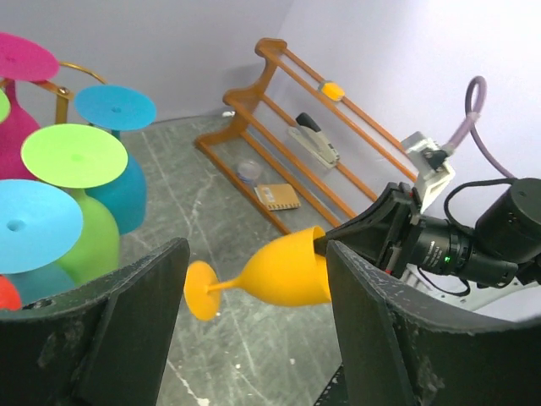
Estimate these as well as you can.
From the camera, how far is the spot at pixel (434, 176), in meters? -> 0.324
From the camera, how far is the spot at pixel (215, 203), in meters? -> 0.774
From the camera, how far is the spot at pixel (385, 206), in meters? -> 0.347
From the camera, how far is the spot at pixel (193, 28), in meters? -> 0.739
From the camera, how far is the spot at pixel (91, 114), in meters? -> 0.304
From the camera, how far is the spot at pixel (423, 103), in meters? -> 0.775
